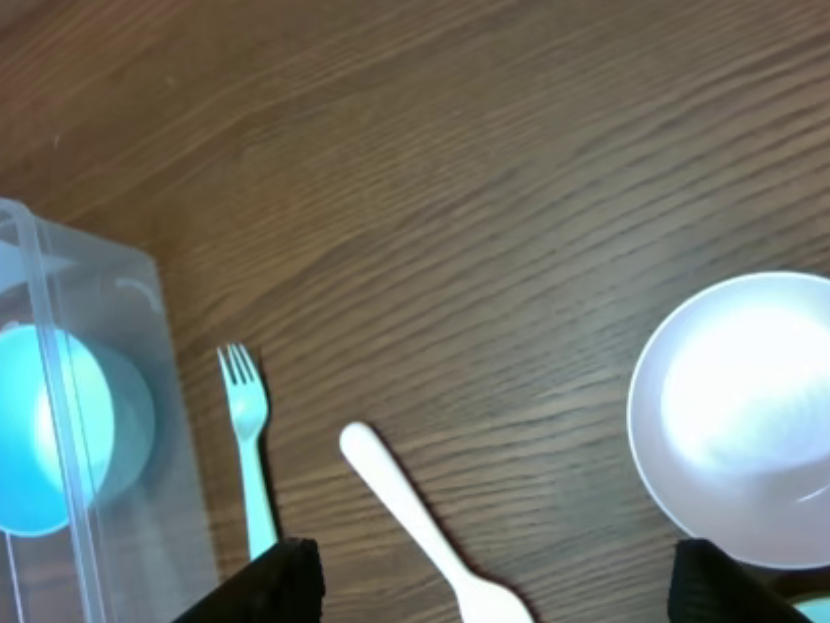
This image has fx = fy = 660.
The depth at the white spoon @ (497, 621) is 331mm.
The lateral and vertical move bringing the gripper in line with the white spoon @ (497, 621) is 5mm to the right and 197mm down.
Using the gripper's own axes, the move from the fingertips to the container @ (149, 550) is 180mm to the left, 178mm down and 197mm forward.
